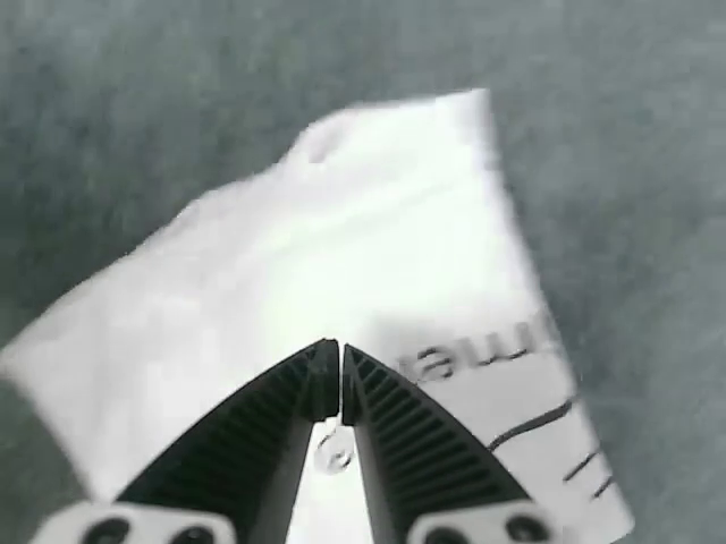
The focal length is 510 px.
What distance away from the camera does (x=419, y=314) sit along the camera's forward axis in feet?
0.562

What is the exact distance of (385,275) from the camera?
0.168 meters

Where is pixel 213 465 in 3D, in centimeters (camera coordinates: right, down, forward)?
(-2.7, 3.3, 8.8)

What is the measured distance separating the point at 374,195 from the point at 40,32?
0.106 metres

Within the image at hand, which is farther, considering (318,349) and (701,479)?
(701,479)

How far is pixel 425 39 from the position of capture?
0.508 ft

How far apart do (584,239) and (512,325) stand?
0.039 meters

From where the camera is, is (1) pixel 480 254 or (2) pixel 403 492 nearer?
(2) pixel 403 492

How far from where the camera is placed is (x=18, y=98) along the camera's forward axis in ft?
0.483

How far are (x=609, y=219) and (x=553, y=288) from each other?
30 millimetres

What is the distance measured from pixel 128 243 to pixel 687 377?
20.3 cm

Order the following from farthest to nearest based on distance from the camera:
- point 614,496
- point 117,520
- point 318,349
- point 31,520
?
point 614,496
point 31,520
point 318,349
point 117,520

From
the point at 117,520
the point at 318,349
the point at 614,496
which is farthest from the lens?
the point at 614,496

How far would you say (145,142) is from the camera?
0.154 m

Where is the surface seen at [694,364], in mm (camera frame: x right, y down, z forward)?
(120, 34, 192)

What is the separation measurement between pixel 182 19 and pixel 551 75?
0.112m

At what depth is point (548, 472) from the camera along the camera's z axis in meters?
0.188

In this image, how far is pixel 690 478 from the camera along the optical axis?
0.667 ft

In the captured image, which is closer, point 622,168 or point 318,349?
point 318,349

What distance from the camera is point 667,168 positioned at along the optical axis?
6.81 inches

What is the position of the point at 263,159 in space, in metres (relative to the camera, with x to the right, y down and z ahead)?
(-0.034, -0.035, 0.158)

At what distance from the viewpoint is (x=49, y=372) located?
0.536 ft

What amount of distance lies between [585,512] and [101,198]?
20.3 cm
